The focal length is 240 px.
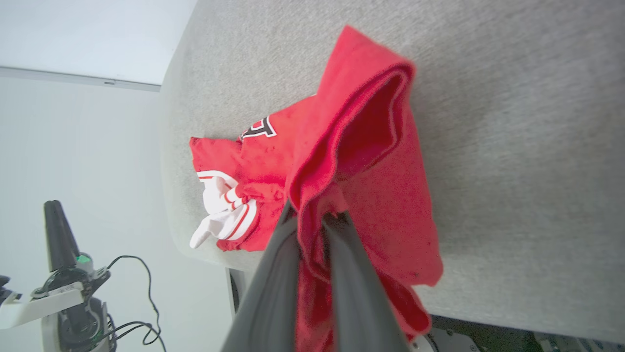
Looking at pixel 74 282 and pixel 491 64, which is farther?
pixel 74 282

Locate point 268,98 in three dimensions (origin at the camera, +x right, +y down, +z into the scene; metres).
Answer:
(-0.045, -0.078, 0.249)

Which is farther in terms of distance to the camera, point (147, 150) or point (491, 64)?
point (147, 150)

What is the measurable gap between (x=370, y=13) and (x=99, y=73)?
110.9 centimetres

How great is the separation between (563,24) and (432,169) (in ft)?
0.297

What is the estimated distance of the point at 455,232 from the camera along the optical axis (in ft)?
0.475

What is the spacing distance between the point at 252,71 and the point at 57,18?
770mm

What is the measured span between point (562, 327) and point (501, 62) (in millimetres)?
140

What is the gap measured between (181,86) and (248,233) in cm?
35.1

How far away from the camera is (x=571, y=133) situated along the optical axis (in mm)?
104

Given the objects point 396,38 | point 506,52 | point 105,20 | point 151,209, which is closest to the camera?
point 506,52

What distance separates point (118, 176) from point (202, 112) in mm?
720

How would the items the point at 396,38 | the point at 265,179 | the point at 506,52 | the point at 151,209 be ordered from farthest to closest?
the point at 151,209 → the point at 265,179 → the point at 396,38 → the point at 506,52

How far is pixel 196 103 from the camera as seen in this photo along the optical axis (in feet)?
1.310

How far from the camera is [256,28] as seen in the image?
262mm

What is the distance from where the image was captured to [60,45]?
2.255 ft

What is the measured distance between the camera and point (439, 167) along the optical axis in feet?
0.477

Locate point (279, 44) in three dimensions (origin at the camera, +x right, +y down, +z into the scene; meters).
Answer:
(-0.031, -0.125, 0.232)

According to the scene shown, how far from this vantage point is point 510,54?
115mm

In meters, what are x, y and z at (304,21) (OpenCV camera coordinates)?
(-0.006, -0.133, 0.207)

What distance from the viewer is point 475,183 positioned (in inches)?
5.27

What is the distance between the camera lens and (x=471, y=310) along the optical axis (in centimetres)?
14.3

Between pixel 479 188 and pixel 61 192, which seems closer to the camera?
pixel 479 188
